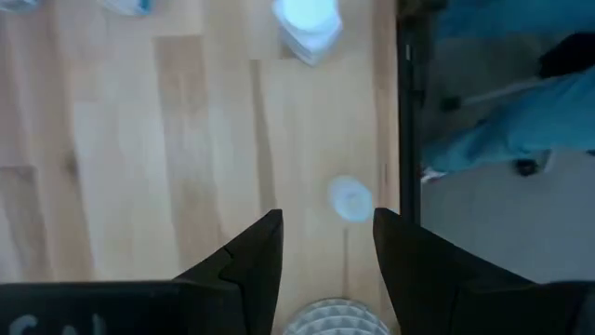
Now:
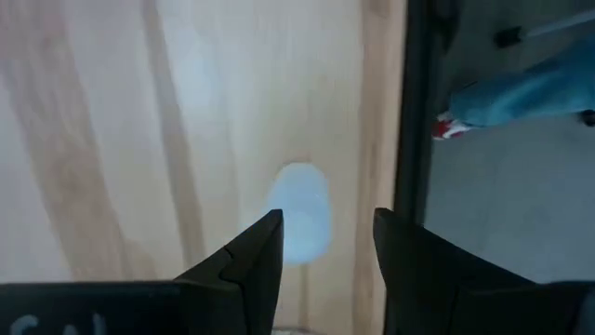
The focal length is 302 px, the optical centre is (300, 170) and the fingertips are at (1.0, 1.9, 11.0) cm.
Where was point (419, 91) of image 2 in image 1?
[409, 134]
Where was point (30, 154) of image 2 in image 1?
[168, 178]
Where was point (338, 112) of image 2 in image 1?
[364, 144]
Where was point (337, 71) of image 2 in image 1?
[361, 120]
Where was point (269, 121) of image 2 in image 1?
[323, 151]
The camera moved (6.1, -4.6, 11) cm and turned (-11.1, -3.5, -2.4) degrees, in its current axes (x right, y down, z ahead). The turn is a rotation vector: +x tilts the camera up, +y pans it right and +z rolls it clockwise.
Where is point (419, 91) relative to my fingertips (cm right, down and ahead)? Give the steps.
Match in image 1: (409, 134)
Lens distortion: small, but the point shifts too little to triangulate reliably
Depth by eye: about 16.9 cm
Right of the camera = (x - centre x) * depth / focal length = (419 - 300) * 16.9 / 302 = 6.7 cm
Down from the camera = (y - centre y) * depth / focal length = (91 - 170) * 16.9 / 302 = -4.4 cm
Offset = (right, down, depth) - fingertips = (6.7, -4.4, 16.9) - (1.0, 1.9, 11.0) = (5.7, -6.3, 5.9) cm
Between the fingers? no
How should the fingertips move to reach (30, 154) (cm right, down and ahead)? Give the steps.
Match in image 1: (168, 178)
Lens distortion: small
Corrected for the turn = (168, 178) rotated by (11.1, 3.5, 2.4) degrees = (189, 114)
Shift in x = 189 - 30 = 159 px
Pixels from centre = 189 - 300 = -111 px
Depth = (focal length * move right - pixels from centre * move ahead) / shift = (302 * 6.1 - (-111) * 11) / 159 = (1842.2 - (-1221)) / 159 = 3063.2 / 159 = 19.3 cm
Right of the camera: about -17.5 cm
Down from the camera: about -1.1 cm
Offset = (right, down, depth) - fingertips = (-17.5, -1.1, 19.3) - (1.0, 1.9, 11.0) = (-18.5, -3.0, 8.3) cm
Between the fingers? no
